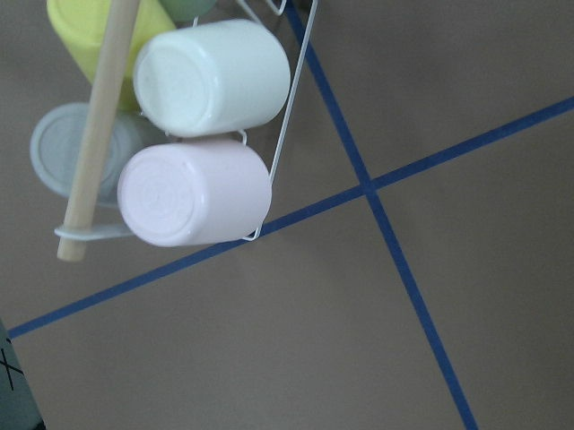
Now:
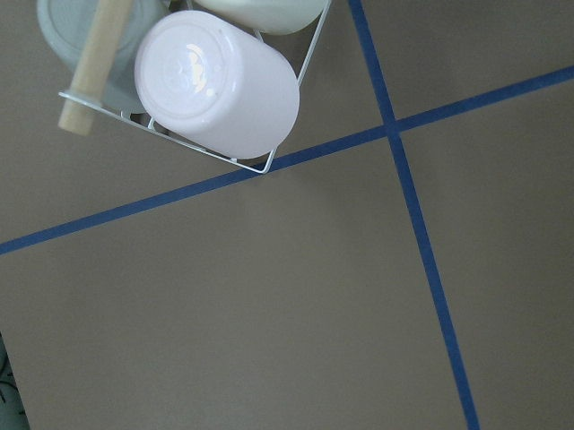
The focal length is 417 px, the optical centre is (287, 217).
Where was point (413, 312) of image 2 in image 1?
[407, 356]
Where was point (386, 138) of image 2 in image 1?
[364, 196]
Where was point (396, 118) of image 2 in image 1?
[371, 178]
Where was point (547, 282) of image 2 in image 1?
[532, 319]
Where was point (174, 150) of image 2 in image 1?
hidden
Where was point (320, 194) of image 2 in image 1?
[308, 254]
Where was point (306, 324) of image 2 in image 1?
[308, 375]
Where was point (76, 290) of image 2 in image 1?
[98, 359]
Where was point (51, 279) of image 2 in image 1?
[75, 350]
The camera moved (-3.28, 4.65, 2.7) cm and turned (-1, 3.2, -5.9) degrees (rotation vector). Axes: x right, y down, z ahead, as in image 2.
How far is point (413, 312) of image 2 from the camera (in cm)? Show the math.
Same point in image 1: (407, 356)
Lens distortion: small
With the camera's turn undone = (407, 356) rotated by (1, -3.2, 5.9) degrees = (367, 356)
Parallax in x = 367 - 413 = -46 px
Pixels from centre = 367 - 287 = 80 px
Depth = (focal length * move right - pixels from centre * move ahead) / parallax = (417 * (-3.28) - 80 * 2.7) / (-46) = (-1367.76 - 216) / (-46) = -1583.76 / (-46) = 34.4 cm
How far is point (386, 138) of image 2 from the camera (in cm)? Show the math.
Same point in image 1: (364, 196)
Lens distortion: small
With the camera's turn undone = (364, 196) rotated by (1, -3.2, 5.9) degrees = (342, 196)
Parallax in y = 196 - 138 = 58 px
Pixels from centre = 196 - 217 = -21 px
Depth = (focal length * move down - pixels from centre * move ahead) / parallax = (417 * 4.65 - (-21) * 2.7) / 58 = (1939.05 - (-56.7)) / 58 = 1995.75 / 58 = 34.4 cm
